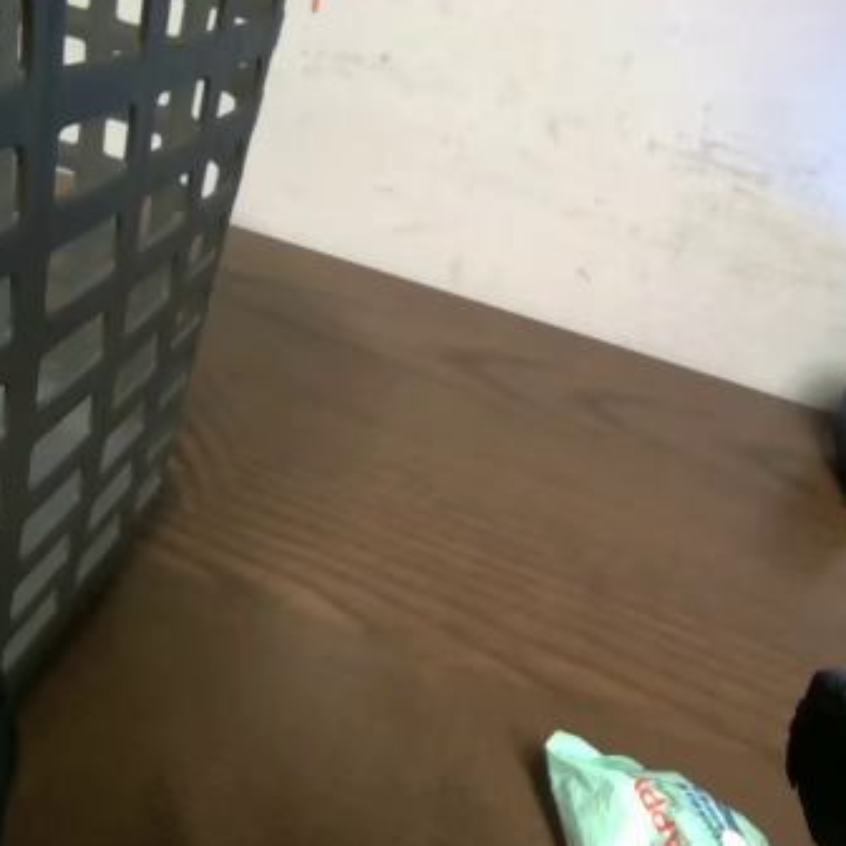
Operator: What would it take, sideways and vertically, for the arm to point at the teal packet @ (648, 827)?
a) 2.9 in left, 5.4 in down
b) 2.9 in left, 5.4 in up
c) 2.9 in right, 5.4 in up
d) 2.9 in right, 5.4 in down
Robot: d
Operator: what's the forward distance to the teal packet @ (648, 827) from the fingertips along the gripper's axis
a) 3.6 in
b) 2.0 in
Robot: a
